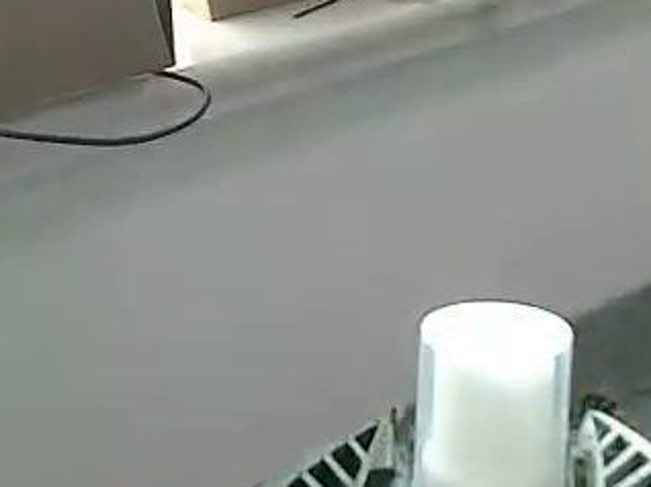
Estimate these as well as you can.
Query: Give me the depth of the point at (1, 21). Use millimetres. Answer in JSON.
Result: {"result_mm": 369}
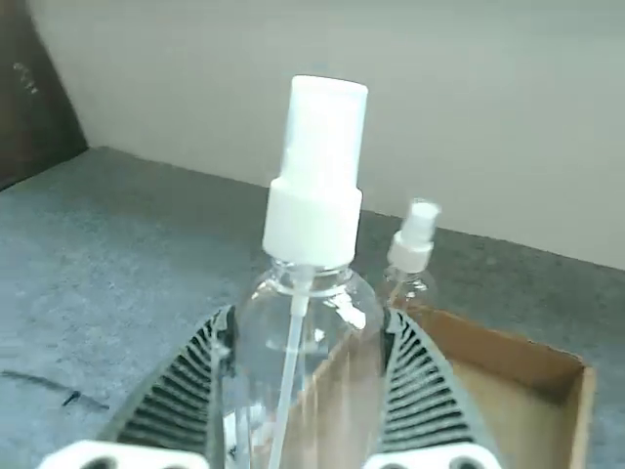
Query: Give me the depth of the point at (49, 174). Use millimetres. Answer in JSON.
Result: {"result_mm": 624}
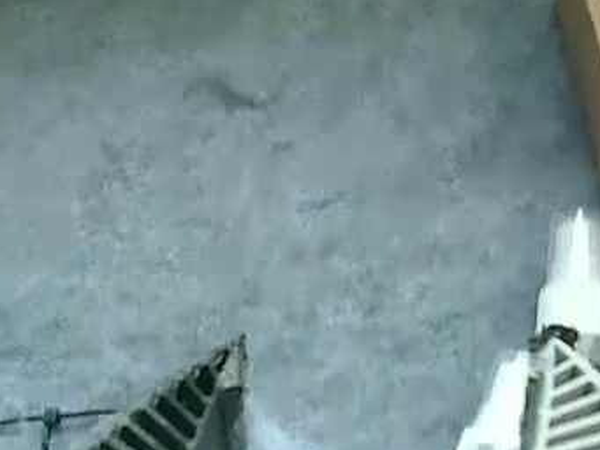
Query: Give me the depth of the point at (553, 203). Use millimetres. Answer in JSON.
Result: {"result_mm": 255}
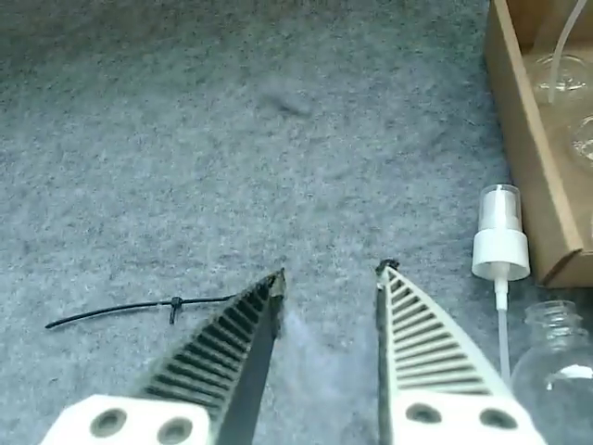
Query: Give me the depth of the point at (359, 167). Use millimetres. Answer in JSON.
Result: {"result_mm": 236}
